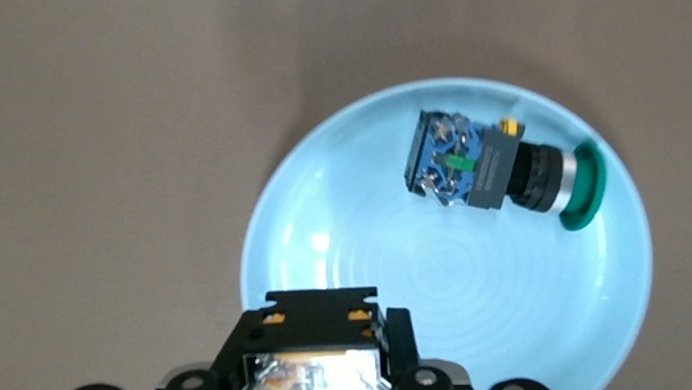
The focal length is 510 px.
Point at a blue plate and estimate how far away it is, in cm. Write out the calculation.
Pixel: (510, 294)
Edge pixels: (283, 161), (648, 294)
Size in pixels = √((648 - 283)² + (294 - 161)²) = 388 px
Real size ≈ 17.5 cm
Depth = focal length · real size / size in pixels = 510 · 17.5 / 388 = 23.0 cm
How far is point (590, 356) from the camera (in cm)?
24.8
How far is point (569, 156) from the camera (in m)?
0.211
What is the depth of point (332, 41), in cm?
22.5
